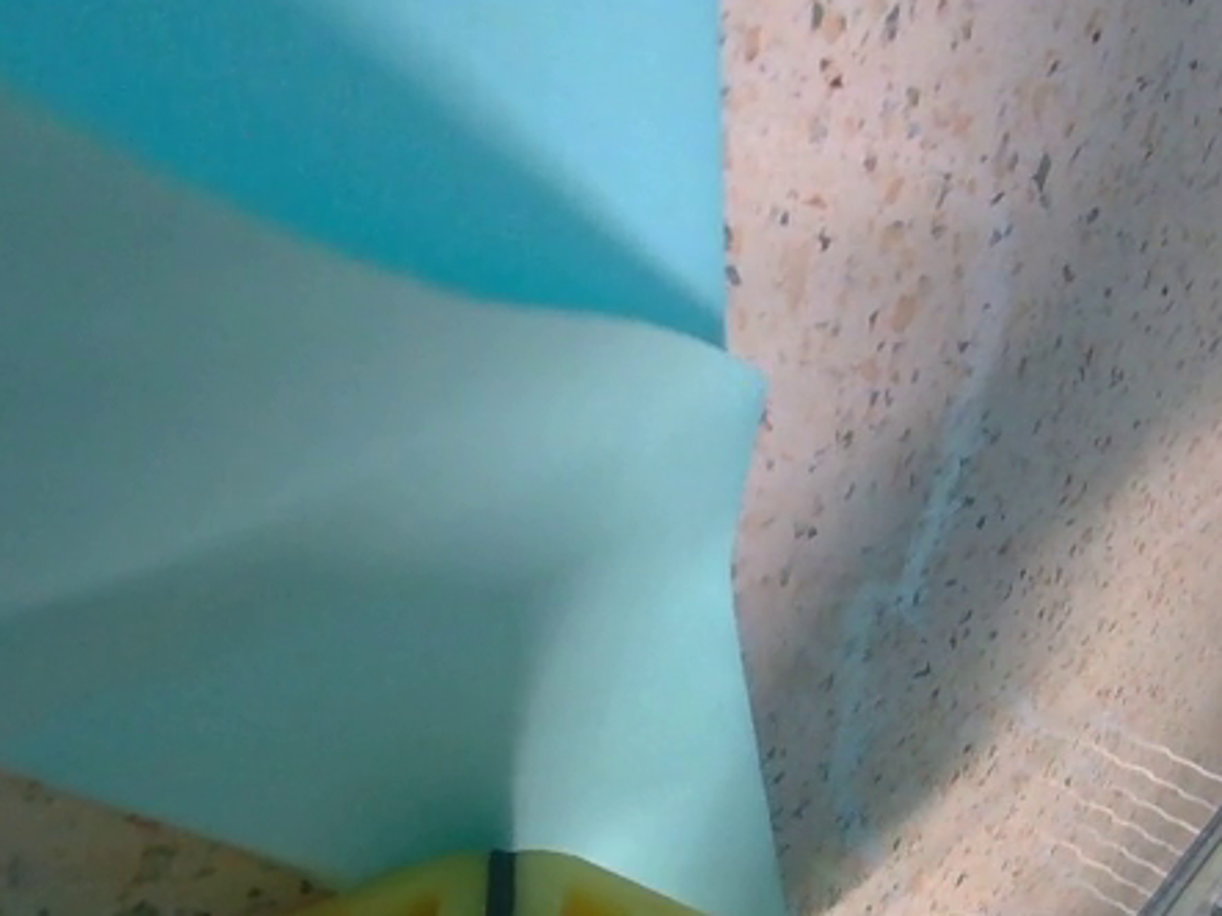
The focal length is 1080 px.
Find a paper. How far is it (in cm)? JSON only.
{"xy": [324, 561], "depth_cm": 6.8}
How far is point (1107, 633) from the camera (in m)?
0.21
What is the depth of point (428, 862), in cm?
8.6
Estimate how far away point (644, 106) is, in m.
0.07
